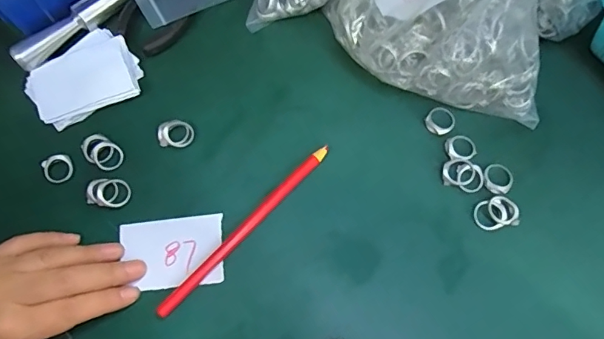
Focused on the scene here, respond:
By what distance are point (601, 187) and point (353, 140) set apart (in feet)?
0.62

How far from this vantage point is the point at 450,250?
340 millimetres

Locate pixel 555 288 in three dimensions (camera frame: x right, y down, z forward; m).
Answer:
(0.181, 0.085, 0.328)

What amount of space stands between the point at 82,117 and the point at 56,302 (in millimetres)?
150

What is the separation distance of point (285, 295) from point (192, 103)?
171 millimetres

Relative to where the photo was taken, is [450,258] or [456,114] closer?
[450,258]

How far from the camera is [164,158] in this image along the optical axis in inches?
14.37

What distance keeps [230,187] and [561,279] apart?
25.1 cm

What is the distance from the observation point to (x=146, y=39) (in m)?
0.39

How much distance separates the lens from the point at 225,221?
34.9 centimetres

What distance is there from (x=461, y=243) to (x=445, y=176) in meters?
0.05

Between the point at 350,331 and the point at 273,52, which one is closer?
the point at 350,331

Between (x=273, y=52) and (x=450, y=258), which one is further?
(x=273, y=52)

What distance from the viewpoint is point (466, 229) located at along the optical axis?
13.55 inches

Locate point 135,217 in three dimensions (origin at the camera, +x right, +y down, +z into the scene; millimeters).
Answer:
(-127, 36, 350)

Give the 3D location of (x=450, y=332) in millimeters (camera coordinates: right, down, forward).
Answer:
(104, 114, 322)

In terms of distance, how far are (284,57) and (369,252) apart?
0.581 feet

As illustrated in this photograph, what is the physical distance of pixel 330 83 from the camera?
380 mm

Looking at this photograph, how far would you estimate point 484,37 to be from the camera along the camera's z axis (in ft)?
1.05

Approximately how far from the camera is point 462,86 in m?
0.34

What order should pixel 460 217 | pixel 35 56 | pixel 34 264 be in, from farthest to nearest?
pixel 35 56 > pixel 460 217 > pixel 34 264

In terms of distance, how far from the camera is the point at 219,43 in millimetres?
392

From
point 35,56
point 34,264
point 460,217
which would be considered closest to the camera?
point 34,264
